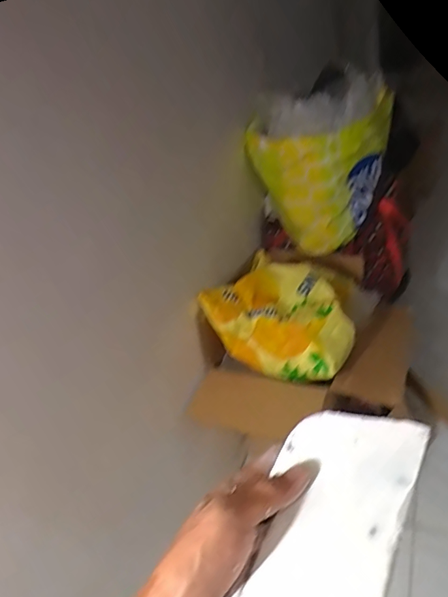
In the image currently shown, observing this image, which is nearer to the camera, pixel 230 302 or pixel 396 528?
pixel 396 528

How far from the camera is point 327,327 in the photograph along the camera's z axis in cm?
110.1

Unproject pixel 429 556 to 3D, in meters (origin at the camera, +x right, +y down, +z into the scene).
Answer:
(0.531, 0.668, 1.190)

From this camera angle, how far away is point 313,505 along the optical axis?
285mm

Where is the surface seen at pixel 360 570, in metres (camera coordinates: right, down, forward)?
(0.072, 0.144, 0.244)

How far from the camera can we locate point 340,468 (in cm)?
29.6

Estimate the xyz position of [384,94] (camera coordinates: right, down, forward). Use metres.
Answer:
(0.466, -0.591, 1.333)

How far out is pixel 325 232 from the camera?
139.8 cm

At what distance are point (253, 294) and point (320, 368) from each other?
0.844ft

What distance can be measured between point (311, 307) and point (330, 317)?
0.061 metres

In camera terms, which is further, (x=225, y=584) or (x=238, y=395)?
(x=238, y=395)

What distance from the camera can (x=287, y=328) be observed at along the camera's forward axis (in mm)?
1094

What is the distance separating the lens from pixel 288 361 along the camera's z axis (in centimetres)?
109.8

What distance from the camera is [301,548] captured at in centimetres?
27.0

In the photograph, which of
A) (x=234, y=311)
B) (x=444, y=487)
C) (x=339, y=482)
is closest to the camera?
(x=339, y=482)

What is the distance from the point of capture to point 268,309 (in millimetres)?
1129

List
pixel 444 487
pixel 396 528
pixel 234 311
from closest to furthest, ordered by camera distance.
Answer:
pixel 396 528, pixel 234 311, pixel 444 487

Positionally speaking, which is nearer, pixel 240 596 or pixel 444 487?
pixel 240 596

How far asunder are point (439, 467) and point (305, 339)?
25.03 inches

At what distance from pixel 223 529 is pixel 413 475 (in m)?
0.115

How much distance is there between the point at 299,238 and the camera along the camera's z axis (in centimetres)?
144.0

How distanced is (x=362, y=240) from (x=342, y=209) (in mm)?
143

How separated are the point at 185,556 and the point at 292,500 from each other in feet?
0.240
